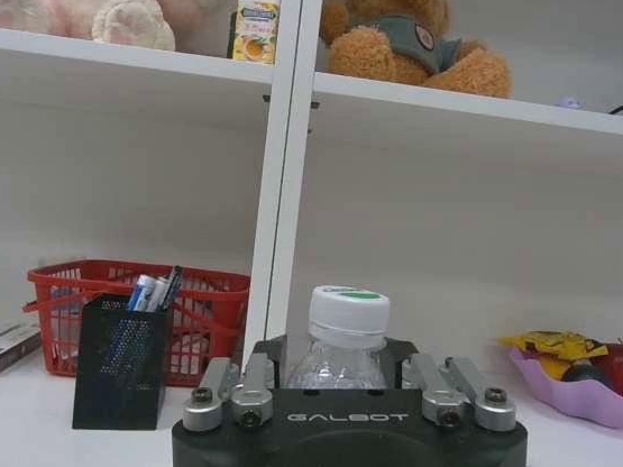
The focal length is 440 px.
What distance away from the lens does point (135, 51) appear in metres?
0.404

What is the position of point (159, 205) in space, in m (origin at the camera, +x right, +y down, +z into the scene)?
(-0.220, -0.039, 0.640)

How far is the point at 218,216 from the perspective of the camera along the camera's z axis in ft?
2.120

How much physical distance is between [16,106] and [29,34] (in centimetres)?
27.9

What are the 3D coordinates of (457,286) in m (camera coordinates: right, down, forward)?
(0.226, 0.083, 0.678)

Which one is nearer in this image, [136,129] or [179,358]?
[179,358]

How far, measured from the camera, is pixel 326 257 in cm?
66.4

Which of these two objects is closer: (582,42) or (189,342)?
(189,342)

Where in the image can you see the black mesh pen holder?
[121, 363]

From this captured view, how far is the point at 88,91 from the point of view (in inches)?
20.10

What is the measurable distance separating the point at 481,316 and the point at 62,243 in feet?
2.094

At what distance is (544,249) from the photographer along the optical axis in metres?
0.685

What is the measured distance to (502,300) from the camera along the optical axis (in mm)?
684

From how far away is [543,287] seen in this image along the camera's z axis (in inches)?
27.08

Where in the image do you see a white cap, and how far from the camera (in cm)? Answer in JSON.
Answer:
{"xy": [341, 341], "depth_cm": 17.7}

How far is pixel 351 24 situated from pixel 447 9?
0.545 feet

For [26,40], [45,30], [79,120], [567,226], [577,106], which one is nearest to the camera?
[26,40]

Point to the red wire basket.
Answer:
(188, 327)

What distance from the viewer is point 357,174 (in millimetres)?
662

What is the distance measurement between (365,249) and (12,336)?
18.95 inches
